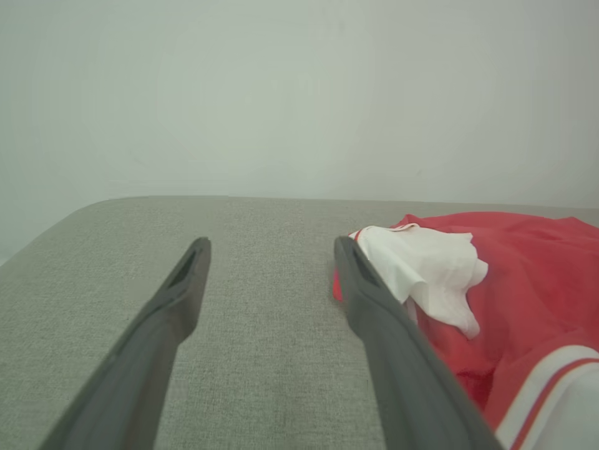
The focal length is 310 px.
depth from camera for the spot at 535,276 270 millimeters.
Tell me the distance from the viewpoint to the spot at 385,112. 602 millimeters or so.
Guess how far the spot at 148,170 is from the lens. 613 millimeters, roughly.
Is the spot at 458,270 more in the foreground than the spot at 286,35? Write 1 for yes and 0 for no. 1
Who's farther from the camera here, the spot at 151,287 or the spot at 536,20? The spot at 536,20, it's more distant.
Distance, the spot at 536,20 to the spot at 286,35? About 433 millimeters apart.
